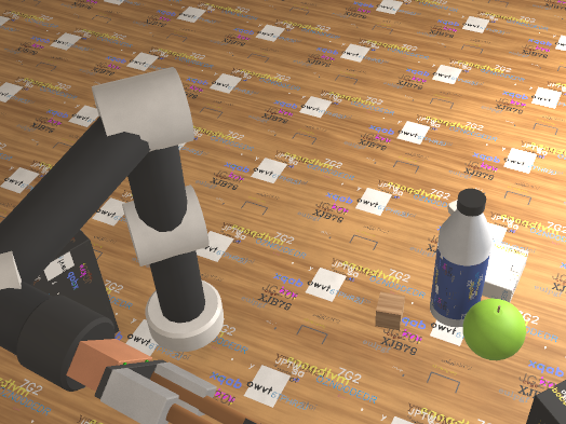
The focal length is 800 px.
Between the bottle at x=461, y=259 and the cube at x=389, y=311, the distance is twelve centimetres.
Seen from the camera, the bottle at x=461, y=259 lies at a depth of eighty-eight centimetres.
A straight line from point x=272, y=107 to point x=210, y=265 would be thirty-four centimetres long.
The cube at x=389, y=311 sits ninety-five centimetres from the camera.
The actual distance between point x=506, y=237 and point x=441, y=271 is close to nineteen centimetres.
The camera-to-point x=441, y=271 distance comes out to ninety-one centimetres.
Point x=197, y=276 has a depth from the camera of ninety-one centimetres.
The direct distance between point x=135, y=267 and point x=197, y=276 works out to seventeen centimetres.
